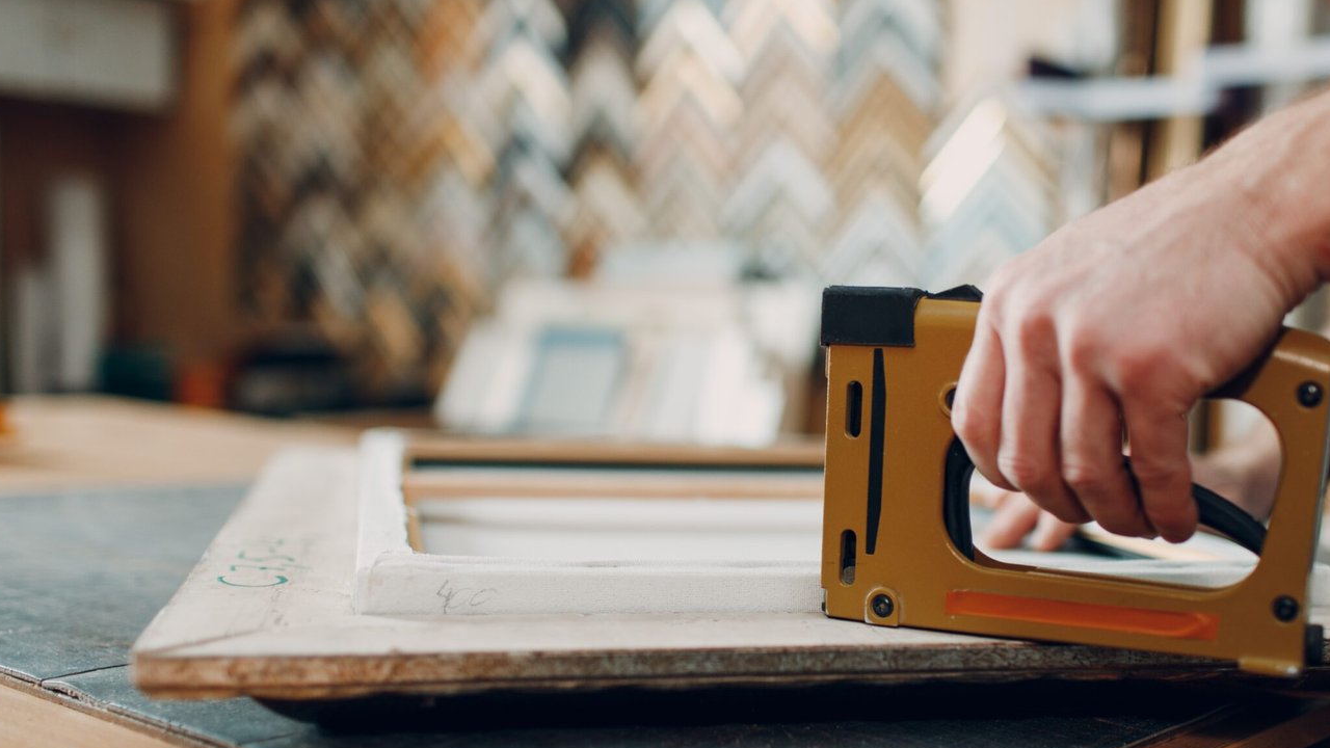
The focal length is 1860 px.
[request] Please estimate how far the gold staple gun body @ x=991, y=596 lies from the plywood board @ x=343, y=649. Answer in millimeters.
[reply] 220 millimeters.
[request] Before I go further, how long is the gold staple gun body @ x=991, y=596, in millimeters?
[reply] 175 millimeters.
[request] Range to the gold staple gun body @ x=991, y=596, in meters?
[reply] 0.649 meters.
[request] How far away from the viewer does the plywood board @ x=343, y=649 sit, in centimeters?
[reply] 58.3 centimeters.
